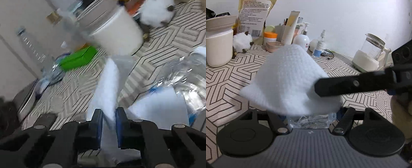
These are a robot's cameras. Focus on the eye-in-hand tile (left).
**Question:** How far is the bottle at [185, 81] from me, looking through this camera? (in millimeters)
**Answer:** 173 mm

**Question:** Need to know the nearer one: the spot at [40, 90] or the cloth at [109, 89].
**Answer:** the cloth at [109, 89]

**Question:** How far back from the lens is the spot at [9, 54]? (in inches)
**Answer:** 39 in

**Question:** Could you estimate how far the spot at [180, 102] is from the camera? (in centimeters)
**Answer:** 16 cm

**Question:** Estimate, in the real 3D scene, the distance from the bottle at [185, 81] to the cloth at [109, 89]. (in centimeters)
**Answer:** 8 cm

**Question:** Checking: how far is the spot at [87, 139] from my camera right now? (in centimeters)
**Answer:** 9 cm

